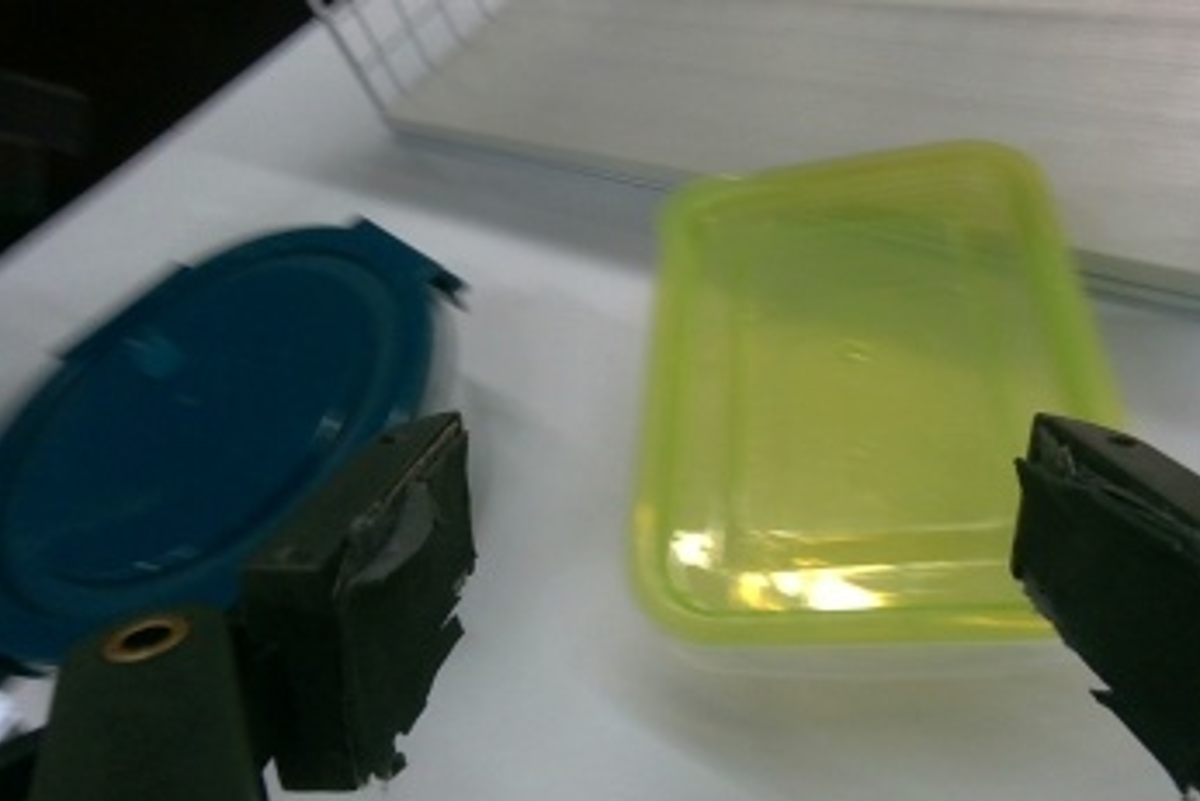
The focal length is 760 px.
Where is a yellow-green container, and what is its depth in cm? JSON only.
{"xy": [847, 400], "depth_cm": 20.4}
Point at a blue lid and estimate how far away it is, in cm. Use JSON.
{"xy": [189, 431], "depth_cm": 21.2}
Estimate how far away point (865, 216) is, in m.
0.229
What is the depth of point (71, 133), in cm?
30.1
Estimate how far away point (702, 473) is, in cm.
19.5
